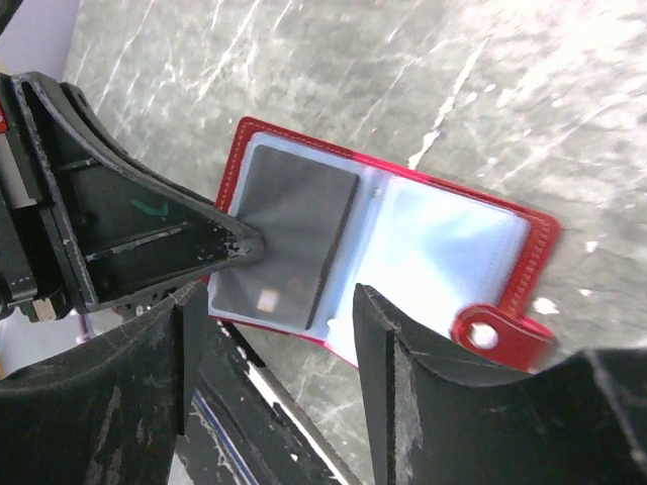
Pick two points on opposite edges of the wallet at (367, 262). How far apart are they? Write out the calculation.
True span ≈ 13.2 cm
Edge pixels: (240, 221), (522, 312)
Span in pixels = sqrt((522 - 240)^2 + (312 - 221)^2) = 296 px
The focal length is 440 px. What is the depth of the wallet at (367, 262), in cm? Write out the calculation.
Depth = focal length * true span / span in pixels = 440 * 13.2 / 296 = 19.6 cm
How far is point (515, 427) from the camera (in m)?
0.047
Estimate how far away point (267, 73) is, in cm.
29.2
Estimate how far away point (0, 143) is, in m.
0.166
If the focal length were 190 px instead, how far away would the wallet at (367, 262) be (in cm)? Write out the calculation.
Depth = focal length * true span / span in pixels = 190 * 13.2 / 296 = 8.5 cm
